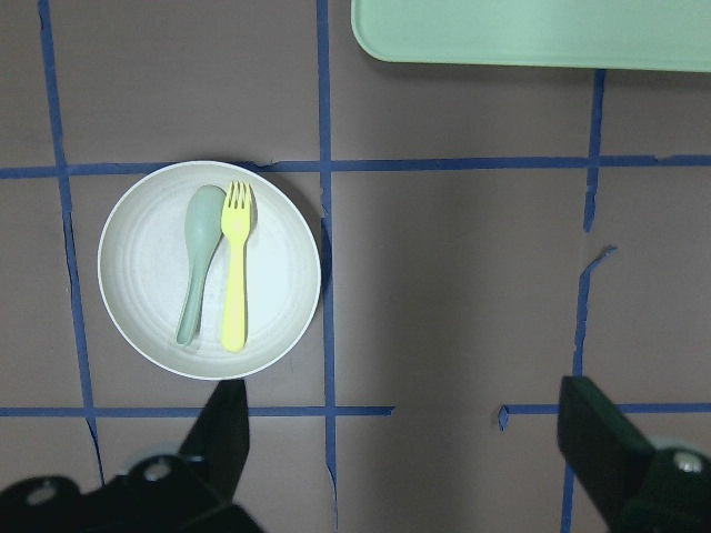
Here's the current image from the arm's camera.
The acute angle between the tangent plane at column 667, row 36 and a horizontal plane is 1 degree.
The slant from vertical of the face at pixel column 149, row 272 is 82 degrees.
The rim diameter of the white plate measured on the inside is 19.2 cm.
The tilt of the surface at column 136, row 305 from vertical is 60 degrees.
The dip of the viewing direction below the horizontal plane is 78 degrees.
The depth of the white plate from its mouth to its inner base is 2.1 cm.
